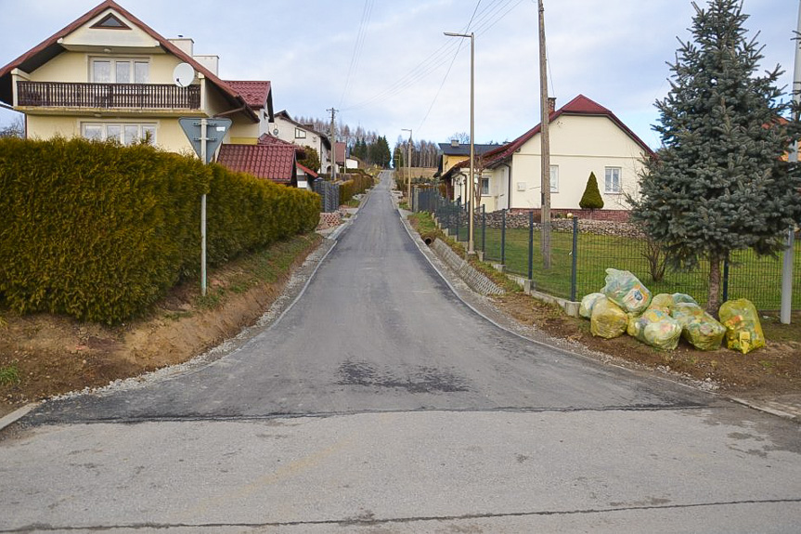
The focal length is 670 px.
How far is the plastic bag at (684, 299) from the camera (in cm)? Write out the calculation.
Endpoints: (672, 299), (696, 300)
Actual size ~ 35.9 cm
Size in the image = sqrt((696 - 672)**2 + (300 - 299)**2) = 24 px
Depth = focal length * actual size / size in the image = 670 * 35.9 / 24 = 1002.2 cm
